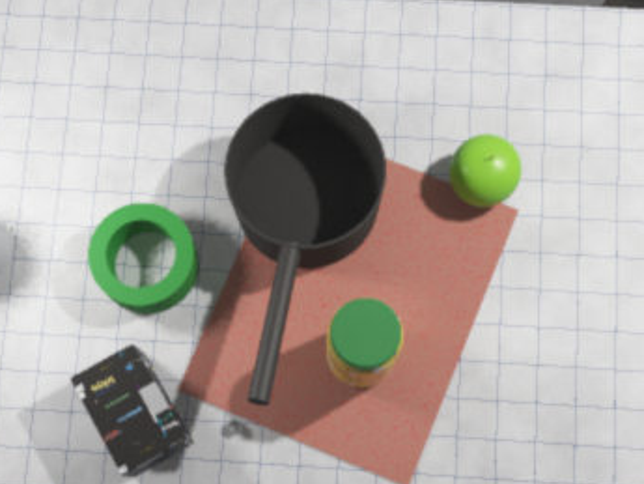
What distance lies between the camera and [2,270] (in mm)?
1077

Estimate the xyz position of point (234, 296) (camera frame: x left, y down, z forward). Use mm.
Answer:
(99, 61, 1067)

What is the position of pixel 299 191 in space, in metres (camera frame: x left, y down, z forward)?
(0.026, -0.056, 1.096)

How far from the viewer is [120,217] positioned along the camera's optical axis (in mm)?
1045

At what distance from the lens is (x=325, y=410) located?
3.381 feet

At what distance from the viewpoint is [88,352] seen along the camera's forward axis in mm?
1052

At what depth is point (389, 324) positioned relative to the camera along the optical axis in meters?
0.923

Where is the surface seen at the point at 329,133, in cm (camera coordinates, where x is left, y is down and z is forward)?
(-0.8, -12.3, 111.1)

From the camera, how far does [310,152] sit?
3.638ft

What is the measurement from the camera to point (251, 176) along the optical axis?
1.101 meters

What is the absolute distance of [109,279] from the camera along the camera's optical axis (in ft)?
3.366

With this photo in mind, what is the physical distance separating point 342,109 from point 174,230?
8.78 inches

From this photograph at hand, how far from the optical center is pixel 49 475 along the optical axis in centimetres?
101.5
